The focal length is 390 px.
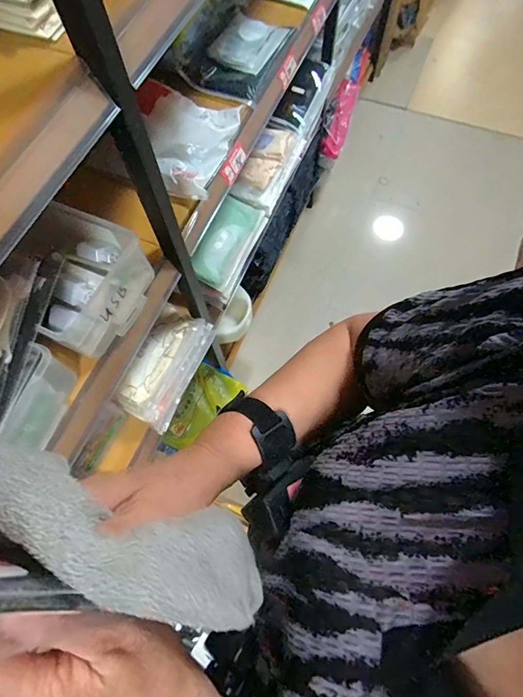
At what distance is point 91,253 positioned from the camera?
635 mm

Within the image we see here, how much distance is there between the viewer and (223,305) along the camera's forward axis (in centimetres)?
102.7

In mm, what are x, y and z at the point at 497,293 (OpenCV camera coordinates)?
(139, -33, 231)

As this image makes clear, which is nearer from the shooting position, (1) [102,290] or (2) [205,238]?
(1) [102,290]

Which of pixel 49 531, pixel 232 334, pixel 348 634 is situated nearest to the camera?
pixel 49 531

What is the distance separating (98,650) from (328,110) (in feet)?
5.911

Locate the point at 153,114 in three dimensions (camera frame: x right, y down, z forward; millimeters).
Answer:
(-206, -447, 735)

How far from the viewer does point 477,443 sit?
0.199 metres

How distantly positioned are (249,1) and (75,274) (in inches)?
34.97

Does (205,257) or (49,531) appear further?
(205,257)

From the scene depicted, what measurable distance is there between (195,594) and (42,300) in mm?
460

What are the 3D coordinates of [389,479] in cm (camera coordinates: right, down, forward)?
(7.3, 7.4, 22.5)

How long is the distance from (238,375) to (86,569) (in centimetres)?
133.0

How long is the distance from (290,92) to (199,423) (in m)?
1.084

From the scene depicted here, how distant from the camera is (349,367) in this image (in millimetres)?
350

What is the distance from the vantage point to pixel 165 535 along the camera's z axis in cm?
18.8

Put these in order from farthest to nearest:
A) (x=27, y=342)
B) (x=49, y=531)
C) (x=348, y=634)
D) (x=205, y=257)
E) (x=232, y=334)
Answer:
(x=232, y=334) > (x=205, y=257) > (x=27, y=342) > (x=348, y=634) > (x=49, y=531)

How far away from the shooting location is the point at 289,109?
122.9 centimetres

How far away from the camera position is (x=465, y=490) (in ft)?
0.643

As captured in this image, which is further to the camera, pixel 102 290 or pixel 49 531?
pixel 102 290

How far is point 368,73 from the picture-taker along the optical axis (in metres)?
2.375

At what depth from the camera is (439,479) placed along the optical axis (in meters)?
0.206

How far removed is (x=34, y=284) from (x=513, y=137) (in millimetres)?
2500
